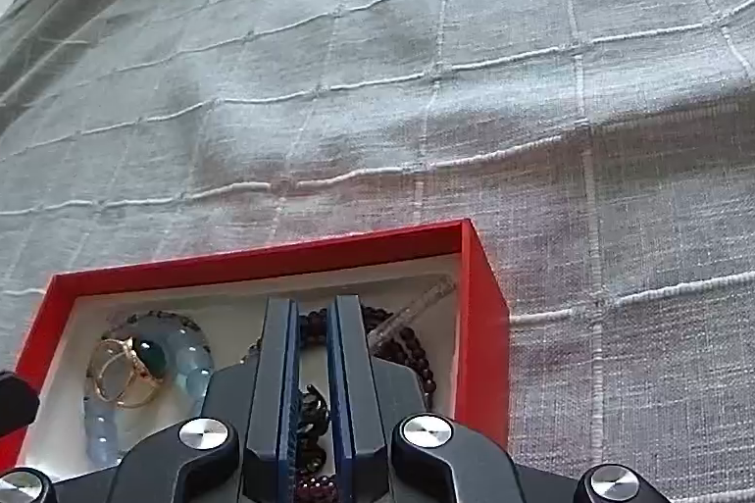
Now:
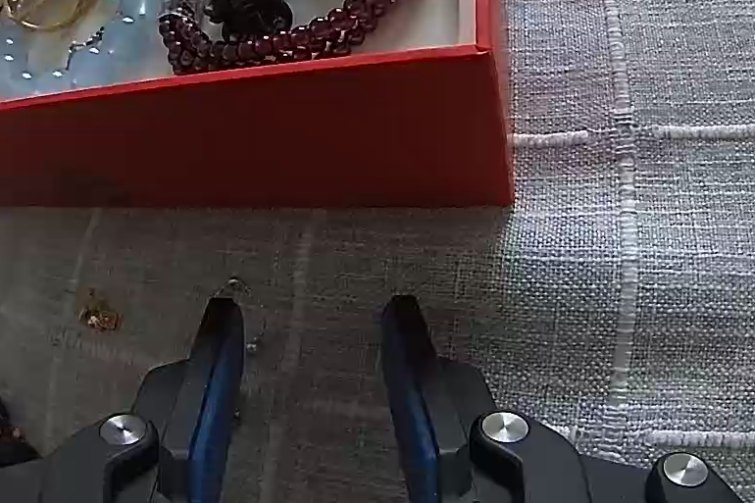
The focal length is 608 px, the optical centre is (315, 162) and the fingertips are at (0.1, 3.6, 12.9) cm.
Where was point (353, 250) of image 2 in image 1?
out of view
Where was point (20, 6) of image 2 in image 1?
[105, 385]
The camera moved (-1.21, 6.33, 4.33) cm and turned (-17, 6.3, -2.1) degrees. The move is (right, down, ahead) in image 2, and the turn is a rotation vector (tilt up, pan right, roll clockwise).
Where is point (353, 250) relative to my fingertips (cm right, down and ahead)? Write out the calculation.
Same point in image 1: out of view, so can't triangulate
Depth ≈ 13.7 cm
Right of the camera = (x - centre x) · depth / focal length = (353 - 315) · 13.7 / 608 = 0.9 cm
Down from the camera = (y - centre y) · depth / focal length = (250 - 162) · 13.7 / 608 = 2.0 cm
From the fingertips = (right, down, depth) - fingertips = (0.9, 2.0, 13.7) - (0.1, 3.6, 12.9) = (0.8, -1.6, 0.8) cm
Between the fingers? maybe
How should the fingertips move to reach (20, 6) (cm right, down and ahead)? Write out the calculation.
Same point in image 1: (105, 385)
Lens distortion: too large to triangulate
Depth ≈ 16.5 cm
Right of the camera ≈ -9.0 cm
Down from the camera ≈ -4.8 cm
From the fingertips = (right, down, depth) - fingertips = (-9.0, -4.8, 16.5) - (0.1, 3.6, 12.9) = (-9.1, -8.4, 3.6) cm
Between the fingers? no
